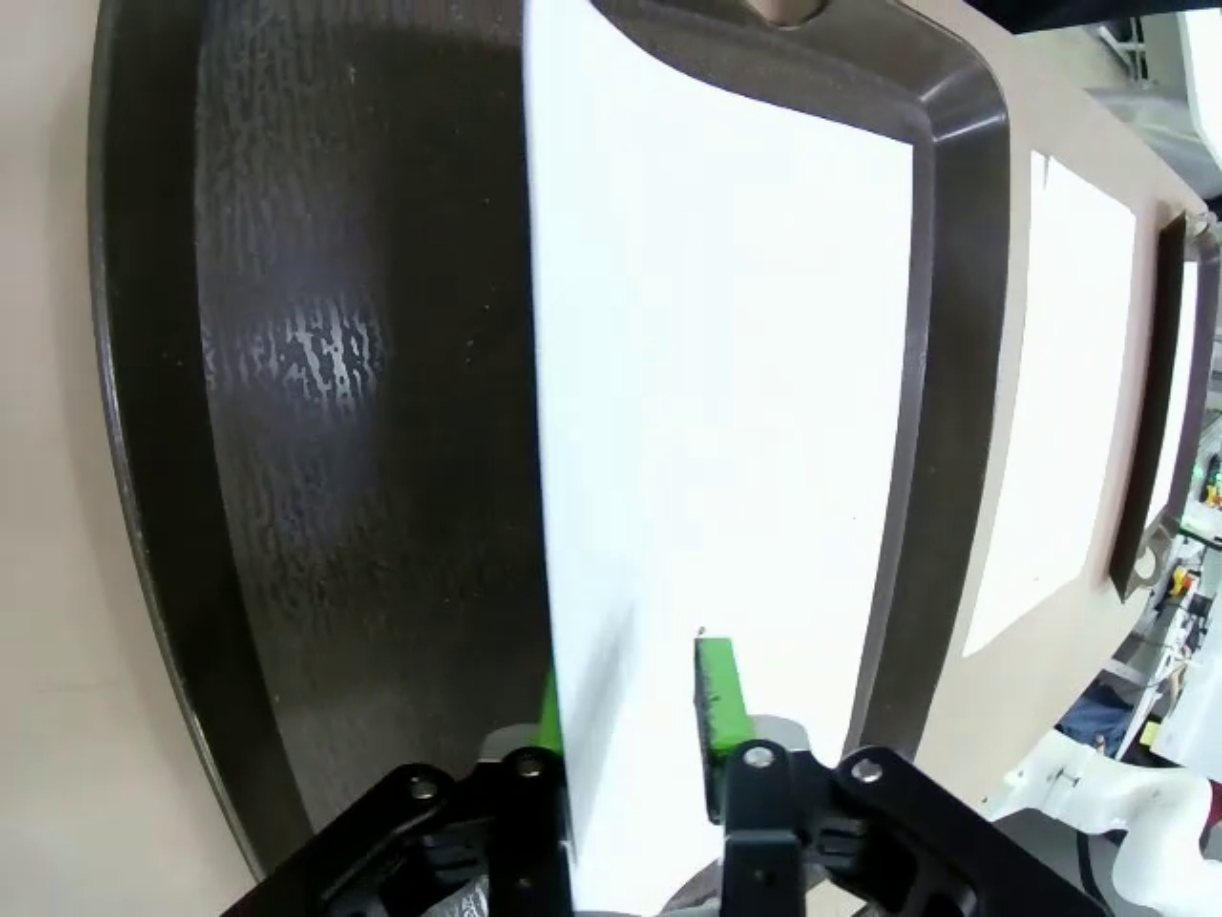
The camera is 15.7 cm above the table.
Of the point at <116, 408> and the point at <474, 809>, the point at <474, 809> is higher.
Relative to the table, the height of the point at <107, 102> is 2.5 cm.
